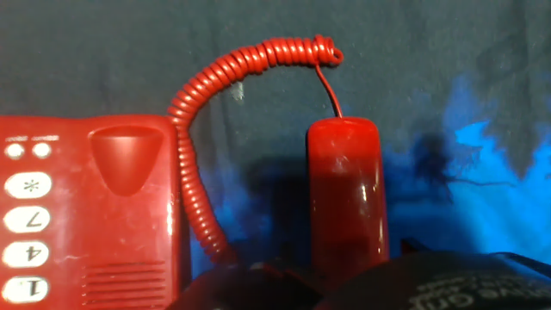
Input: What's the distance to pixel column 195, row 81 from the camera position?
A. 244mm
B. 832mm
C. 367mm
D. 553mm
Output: A
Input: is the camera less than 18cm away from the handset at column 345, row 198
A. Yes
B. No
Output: B
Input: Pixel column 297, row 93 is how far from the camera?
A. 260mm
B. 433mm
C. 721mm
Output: A
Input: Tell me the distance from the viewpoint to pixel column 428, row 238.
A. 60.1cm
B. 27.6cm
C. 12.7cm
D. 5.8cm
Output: B
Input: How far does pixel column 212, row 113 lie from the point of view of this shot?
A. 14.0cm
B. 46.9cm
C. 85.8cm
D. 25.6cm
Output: D
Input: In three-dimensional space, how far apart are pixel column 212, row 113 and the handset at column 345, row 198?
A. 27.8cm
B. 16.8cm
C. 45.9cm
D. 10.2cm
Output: D
